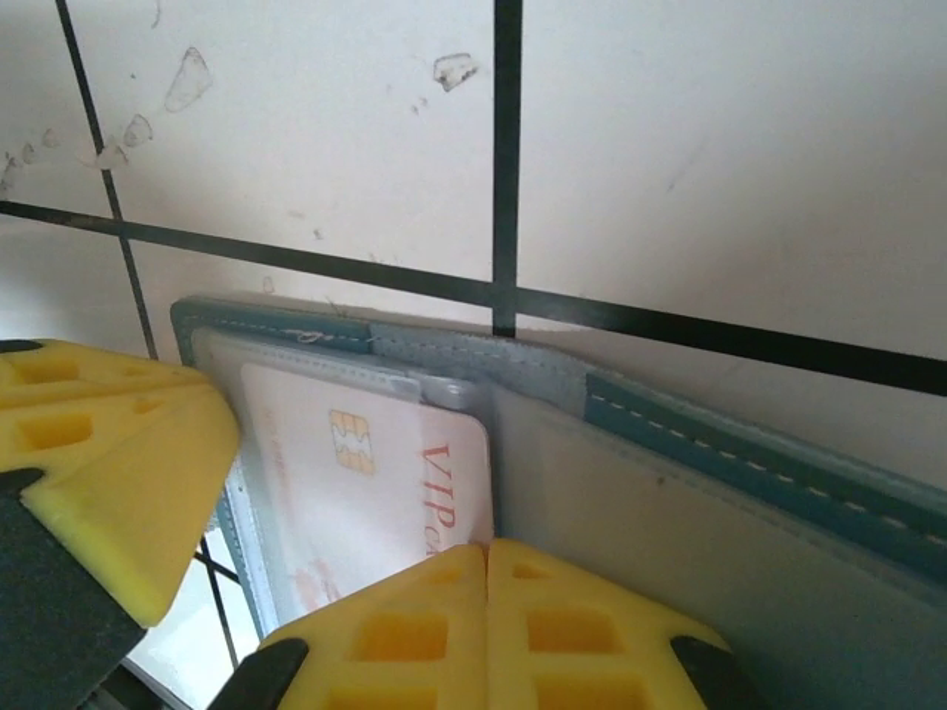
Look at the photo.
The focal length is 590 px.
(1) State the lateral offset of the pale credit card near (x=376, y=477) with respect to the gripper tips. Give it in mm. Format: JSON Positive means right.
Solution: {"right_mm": -19}
